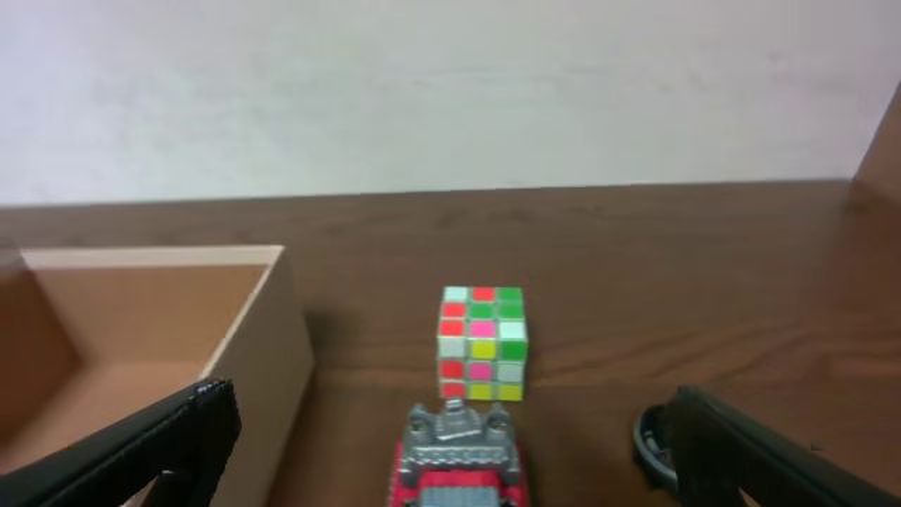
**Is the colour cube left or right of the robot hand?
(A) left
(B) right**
B

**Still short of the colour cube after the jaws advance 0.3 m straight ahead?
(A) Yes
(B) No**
B

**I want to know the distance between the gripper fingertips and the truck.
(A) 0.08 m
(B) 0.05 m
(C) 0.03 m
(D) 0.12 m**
D

